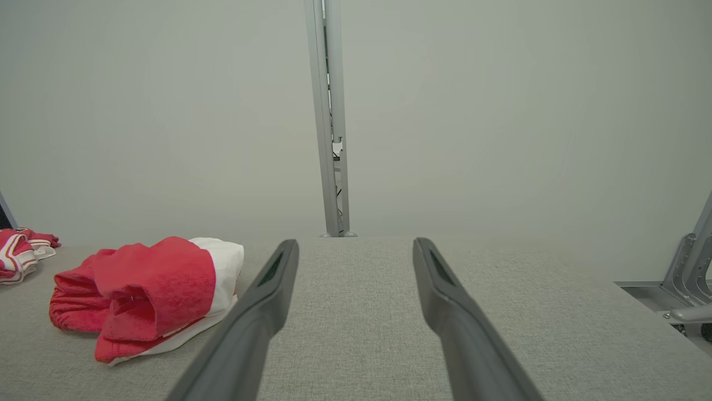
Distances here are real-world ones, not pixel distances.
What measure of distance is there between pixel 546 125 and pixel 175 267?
0.77 meters

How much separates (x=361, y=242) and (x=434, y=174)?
34.7cm

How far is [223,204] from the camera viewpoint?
2.524 feet

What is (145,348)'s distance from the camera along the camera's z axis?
24.5 centimetres

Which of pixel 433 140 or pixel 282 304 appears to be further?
pixel 433 140

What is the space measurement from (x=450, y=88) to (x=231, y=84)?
19.95 inches

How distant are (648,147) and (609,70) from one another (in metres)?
0.22

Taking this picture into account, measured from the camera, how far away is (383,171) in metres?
0.73

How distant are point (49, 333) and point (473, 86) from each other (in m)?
0.80

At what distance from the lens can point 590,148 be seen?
0.68 metres

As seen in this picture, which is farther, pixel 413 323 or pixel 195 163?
pixel 195 163

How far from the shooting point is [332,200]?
767 mm

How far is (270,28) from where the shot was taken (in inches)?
24.23

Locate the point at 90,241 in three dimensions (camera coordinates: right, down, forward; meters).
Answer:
(-0.787, 0.121, 0.813)

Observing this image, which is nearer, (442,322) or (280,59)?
(442,322)

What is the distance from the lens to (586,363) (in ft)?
0.80

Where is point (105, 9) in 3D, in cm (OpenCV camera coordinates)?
(-55.9, -42.8, 59.9)

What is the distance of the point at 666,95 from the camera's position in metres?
0.62

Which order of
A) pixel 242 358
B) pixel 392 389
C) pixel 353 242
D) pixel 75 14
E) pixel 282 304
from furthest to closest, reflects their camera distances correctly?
pixel 75 14, pixel 353 242, pixel 392 389, pixel 282 304, pixel 242 358

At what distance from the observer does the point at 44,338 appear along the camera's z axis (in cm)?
27.2

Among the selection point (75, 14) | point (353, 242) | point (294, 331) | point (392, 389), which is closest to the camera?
point (392, 389)

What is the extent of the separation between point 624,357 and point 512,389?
0.991 feet

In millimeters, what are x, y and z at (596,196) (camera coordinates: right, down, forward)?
(607, -9, 719)
